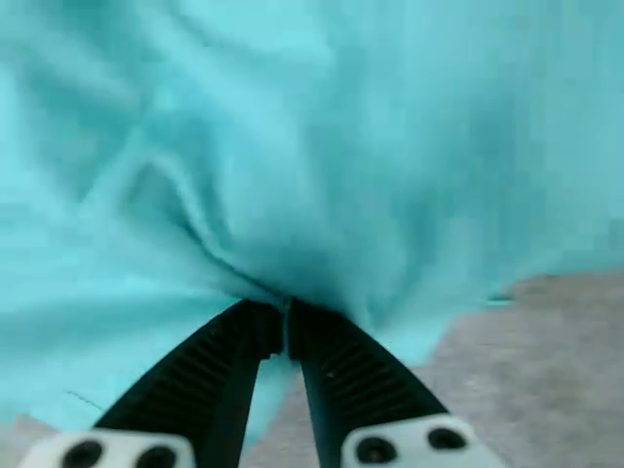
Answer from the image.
Operator: How far away from the viewer does pixel (382, 407) sit?
[a] 5.9 centimetres [b] 8.5 centimetres
Robot: b
Operator: how about pixel (391, 186), is it farther than 30 centimetres from the camera
[a] Yes [b] No
Robot: b
Operator: How much further from the camera does pixel (573, 331) appear to be than pixel (109, 106)?
[a] 7.5 centimetres [b] 2.7 centimetres [c] 4.5 centimetres
Robot: c
Operator: Give the 3D distance separating pixel (391, 186) and pixel (233, 101).
[a] 4.9 centimetres [b] 1.8 centimetres [c] 3.0 centimetres
Robot: a
